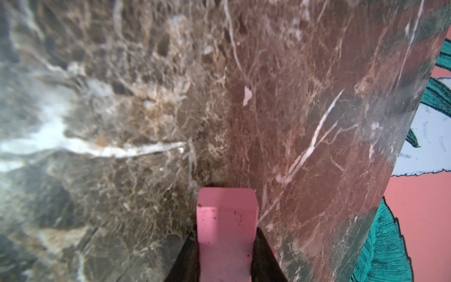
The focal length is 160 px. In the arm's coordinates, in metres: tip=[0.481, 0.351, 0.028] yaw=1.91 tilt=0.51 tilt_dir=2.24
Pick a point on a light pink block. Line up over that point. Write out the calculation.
Light pink block: pixel (227, 214)
Spot straight below the gripper: (224, 235)
Gap right in the image ≈ -0.006 m
Gap up in the image ≈ 0.027 m
Image right, in the arm's axes = (cos(yaw), sin(yaw)) = (cos(1.91), sin(1.91)) = (-0.333, 0.943)
Image up, in the arm's axes = (-sin(yaw), cos(yaw)) = (-0.943, -0.333)
Move = gap right × image right + gap up × image up = -0.006 × (-0.333, 0.943) + 0.027 × (-0.943, -0.333) = (-0.023, -0.015) m
New position = tip + move = (0.481, 0.351) + (-0.023, -0.015) = (0.458, 0.336) m
Length of the move = √((-0.023)² + (-0.015)²) = 0.027 m
Already lined up (within 0.02 m)? 0.027 ≥ 0.02, so no
